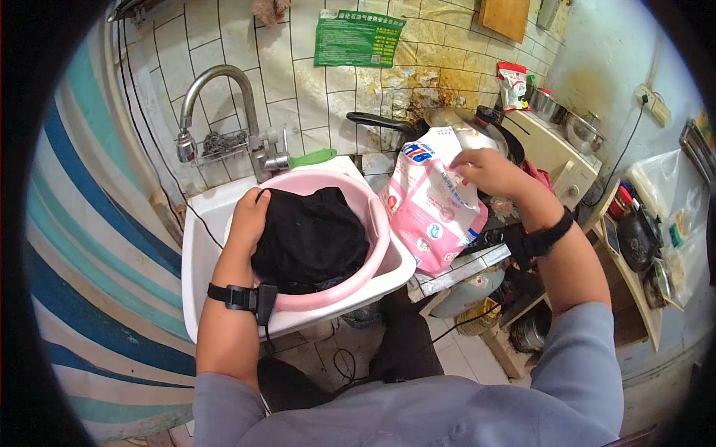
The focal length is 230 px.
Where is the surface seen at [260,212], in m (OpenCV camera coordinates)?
(-0.188, -0.033, 0.340)

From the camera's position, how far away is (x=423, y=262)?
1.487 feet

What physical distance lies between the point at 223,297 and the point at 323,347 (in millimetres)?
921

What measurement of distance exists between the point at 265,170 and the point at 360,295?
375mm

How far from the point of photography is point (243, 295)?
28.8 cm

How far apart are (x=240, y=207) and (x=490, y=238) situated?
21.70 inches

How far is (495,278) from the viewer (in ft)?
2.650

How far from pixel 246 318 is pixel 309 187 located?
0.324m

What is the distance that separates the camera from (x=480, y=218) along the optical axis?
0.375m

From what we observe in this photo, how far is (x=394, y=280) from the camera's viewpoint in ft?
1.400

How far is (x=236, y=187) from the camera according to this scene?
0.509 metres

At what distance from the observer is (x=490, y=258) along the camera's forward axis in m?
0.552

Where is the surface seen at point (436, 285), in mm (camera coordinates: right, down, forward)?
(138, 119, 506)

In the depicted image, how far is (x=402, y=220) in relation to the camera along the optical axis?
450 mm

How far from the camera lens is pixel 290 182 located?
50.8 centimetres

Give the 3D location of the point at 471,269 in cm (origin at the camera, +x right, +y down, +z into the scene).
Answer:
(24.0, 9.0, 53.7)
